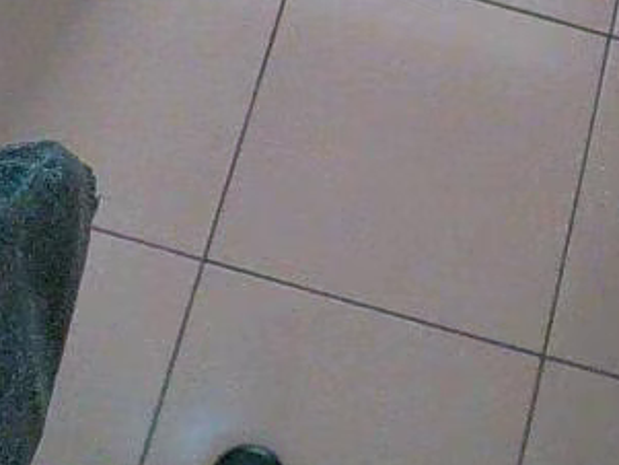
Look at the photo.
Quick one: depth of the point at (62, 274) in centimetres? about 9.2 centimetres
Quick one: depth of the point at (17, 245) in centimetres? about 7.8 centimetres
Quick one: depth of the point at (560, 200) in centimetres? about 73.9 centimetres
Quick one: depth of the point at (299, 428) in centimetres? about 69.9 centimetres
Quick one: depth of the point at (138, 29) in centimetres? about 73.9 centimetres
